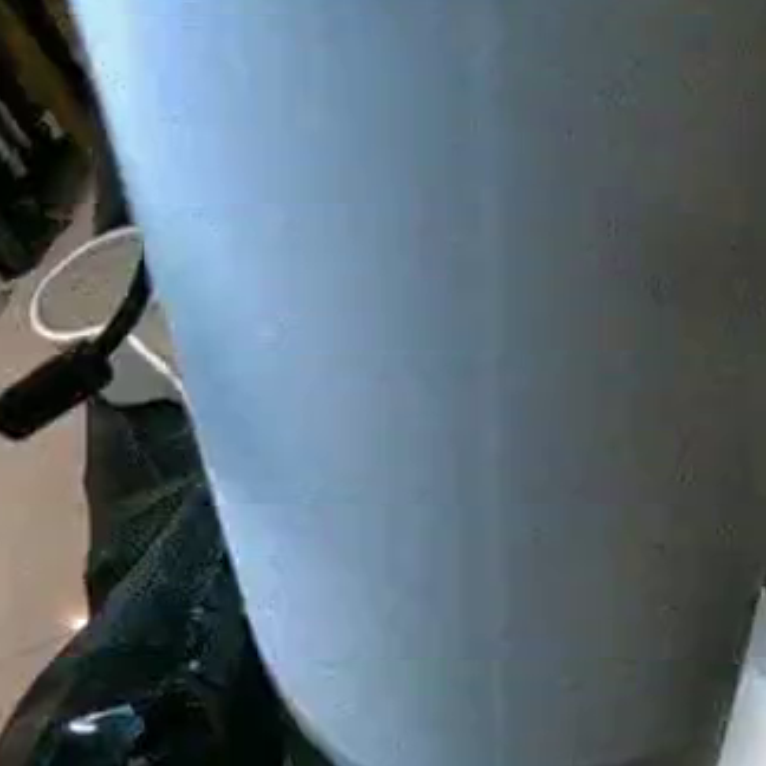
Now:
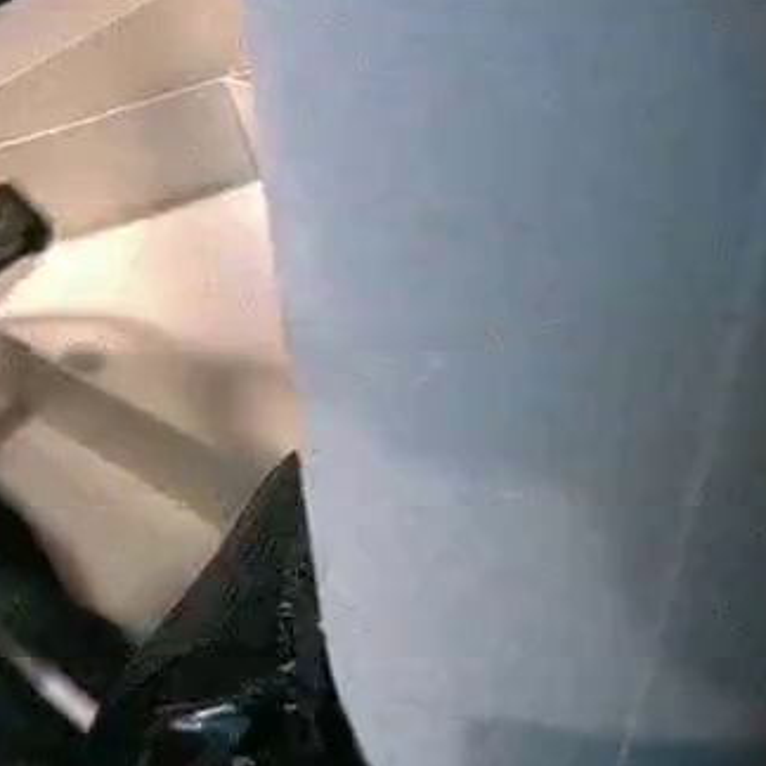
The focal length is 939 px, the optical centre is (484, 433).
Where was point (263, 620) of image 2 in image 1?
on the gripper
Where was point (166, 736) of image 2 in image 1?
on the gripper
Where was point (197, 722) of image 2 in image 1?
on the gripper
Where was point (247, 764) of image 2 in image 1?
on the gripper
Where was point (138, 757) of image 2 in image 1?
on the gripper
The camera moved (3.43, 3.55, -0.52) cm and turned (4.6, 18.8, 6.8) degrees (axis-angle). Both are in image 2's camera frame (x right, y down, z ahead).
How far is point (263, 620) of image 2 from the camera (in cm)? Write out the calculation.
Match in image 1: it moves with the camera, so can't triangulate
Depth ≈ 7.7 cm
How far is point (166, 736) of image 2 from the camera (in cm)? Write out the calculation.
Match in image 1: it moves with the camera, so can't triangulate
Depth ≈ 6.7 cm
